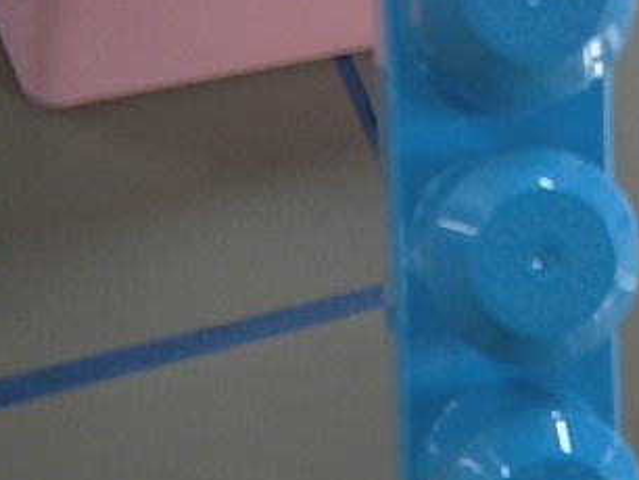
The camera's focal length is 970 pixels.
Q1. Depth check: is the point at (546, 65) in front of the point at (297, 218) from the camera's point of view?
A1. Yep.

Q2. Note to self: check how much farther the point at (92, 170) is from the camera than the point at (443, 355). Measure in centimeters.
A2. 26.2 centimeters.

Q3. How far does the camera sit from the point at (38, 176), in centimeters?
A3. 37.8 centimeters.

Q4. How far away from the viewer does the point at (65, 456) sit, in centimeters?
A4. 33.8 centimeters.

Q5. the depth at the point at (205, 111), in centimeters?
A5. 41.4 centimeters.

Q6. Estimate the real-world distance between the point at (546, 65) and the point at (443, 355). Measure in centimeters.
A6. 3.9 centimeters.

